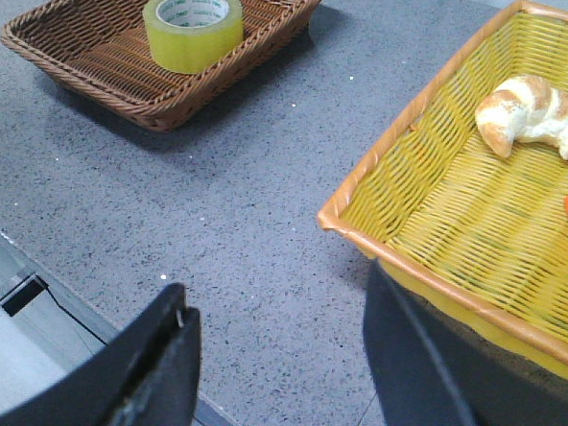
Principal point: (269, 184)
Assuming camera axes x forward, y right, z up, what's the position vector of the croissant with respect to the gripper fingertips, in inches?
12.2, 8.9, 3.9
